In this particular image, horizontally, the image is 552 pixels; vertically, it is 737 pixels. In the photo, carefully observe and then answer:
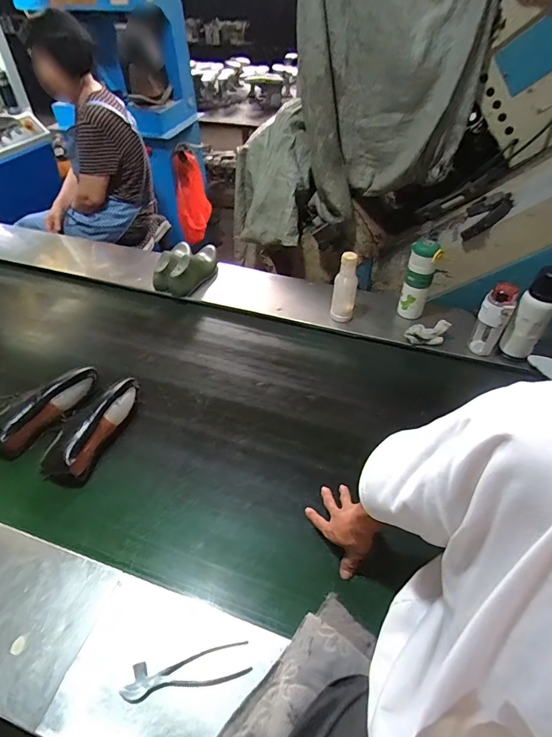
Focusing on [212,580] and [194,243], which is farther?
[194,243]

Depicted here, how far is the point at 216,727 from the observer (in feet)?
1.859

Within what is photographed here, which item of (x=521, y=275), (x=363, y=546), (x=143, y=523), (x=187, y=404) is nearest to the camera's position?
(x=363, y=546)

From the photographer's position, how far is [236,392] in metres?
1.063

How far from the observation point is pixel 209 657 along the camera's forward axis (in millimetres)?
625

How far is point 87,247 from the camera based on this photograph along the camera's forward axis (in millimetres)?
2345

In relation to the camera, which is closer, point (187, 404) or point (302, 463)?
point (302, 463)

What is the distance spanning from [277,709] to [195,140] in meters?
2.624

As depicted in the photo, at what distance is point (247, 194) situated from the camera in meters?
1.710

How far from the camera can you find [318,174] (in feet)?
4.400

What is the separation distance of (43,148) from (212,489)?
2250 millimetres

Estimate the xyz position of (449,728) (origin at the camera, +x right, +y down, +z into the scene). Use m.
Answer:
(0.111, 0.231, 0.262)

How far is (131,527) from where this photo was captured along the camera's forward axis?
2.644 feet

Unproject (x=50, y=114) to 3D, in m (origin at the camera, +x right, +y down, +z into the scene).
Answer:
(-1.248, -1.407, 2.262)

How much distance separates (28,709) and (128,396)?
0.560m

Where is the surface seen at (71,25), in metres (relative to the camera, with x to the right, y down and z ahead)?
(-0.690, -1.154, 1.378)

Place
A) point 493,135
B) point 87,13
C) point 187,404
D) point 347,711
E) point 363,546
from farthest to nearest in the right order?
point 87,13
point 493,135
point 187,404
point 363,546
point 347,711

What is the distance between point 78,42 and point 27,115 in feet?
3.263

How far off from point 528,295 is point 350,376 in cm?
47.7

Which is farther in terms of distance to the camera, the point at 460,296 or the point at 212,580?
the point at 460,296

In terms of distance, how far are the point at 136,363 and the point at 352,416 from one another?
605 millimetres

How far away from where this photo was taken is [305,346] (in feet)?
3.928

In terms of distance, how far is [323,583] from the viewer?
737 millimetres
